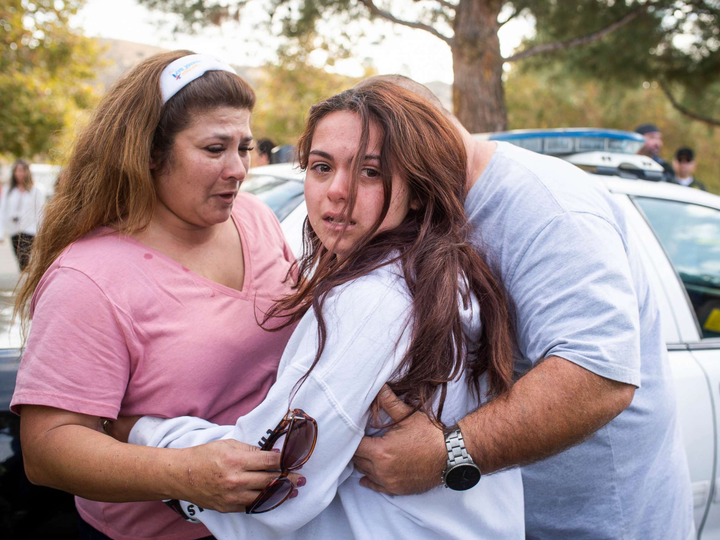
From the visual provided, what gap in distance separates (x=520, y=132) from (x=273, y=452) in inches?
84.9

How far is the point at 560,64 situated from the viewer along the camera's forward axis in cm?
1372

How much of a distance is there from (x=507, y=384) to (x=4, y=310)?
7.45 ft

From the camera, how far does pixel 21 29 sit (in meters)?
13.3

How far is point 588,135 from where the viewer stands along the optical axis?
2926 millimetres

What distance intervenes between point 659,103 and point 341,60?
15.1m

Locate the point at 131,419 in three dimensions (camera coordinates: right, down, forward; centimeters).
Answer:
(-56, 37, 153)

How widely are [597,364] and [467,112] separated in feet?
24.0

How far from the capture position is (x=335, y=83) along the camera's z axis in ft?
10.4

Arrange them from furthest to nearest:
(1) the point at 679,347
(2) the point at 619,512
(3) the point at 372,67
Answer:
(3) the point at 372,67 → (1) the point at 679,347 → (2) the point at 619,512

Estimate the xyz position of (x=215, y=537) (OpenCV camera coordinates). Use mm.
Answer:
(-358, 664, 1556)

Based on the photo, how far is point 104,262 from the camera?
150 cm

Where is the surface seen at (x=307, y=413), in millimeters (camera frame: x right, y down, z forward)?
(-104, 287, 1245)

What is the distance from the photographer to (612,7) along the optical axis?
29.5 ft

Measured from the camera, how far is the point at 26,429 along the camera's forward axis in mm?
1426

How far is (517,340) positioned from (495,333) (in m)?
0.17

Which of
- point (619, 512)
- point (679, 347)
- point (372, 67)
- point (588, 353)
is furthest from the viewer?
point (372, 67)

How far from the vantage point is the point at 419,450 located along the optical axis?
1.29 meters

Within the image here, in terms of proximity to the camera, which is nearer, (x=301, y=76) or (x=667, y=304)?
(x=667, y=304)

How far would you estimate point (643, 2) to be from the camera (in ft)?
29.4

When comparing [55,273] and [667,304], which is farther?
[667,304]

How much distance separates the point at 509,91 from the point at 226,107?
23502mm
